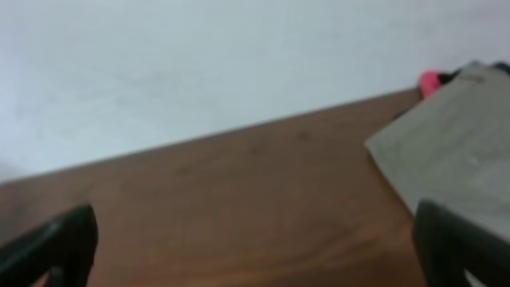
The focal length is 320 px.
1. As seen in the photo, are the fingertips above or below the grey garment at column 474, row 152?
below
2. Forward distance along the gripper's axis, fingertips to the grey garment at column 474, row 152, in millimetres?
278
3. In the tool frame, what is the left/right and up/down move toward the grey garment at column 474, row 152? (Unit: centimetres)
right 28.1; down 14.5
